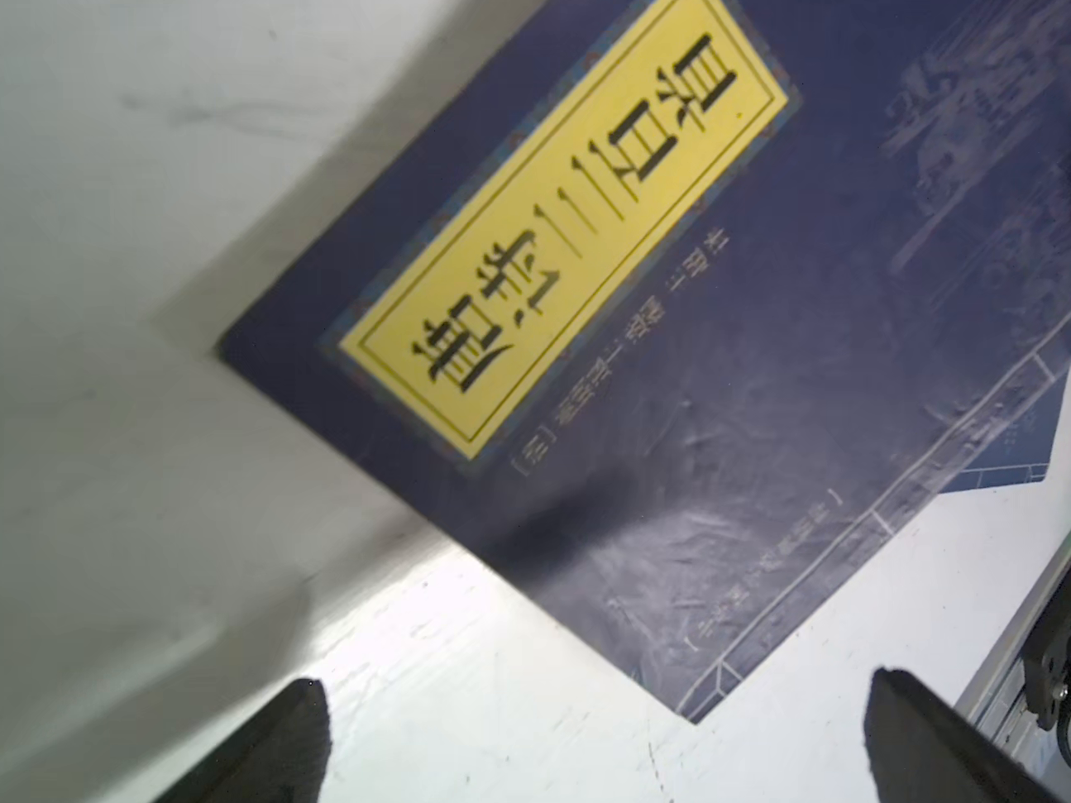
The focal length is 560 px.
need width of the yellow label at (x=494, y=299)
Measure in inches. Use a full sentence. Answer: The real-world width of the yellow label at (x=494, y=299) is close to 1.1 in.
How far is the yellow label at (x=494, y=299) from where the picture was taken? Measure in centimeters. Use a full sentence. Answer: The yellow label at (x=494, y=299) lies at roughly 9.9 cm from the camera.
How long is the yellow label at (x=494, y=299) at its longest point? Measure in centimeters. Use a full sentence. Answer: Measured along its longest side, the yellow label at (x=494, y=299) is about 8.6 cm.
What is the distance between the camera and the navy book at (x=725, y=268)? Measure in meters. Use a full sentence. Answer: The camera is separated from the navy book at (x=725, y=268) by 0.110 m.
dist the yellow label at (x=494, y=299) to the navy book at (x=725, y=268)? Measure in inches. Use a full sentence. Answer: The yellow label at (x=494, y=299) and the navy book at (x=725, y=268) sit about 1.8 in from each other.
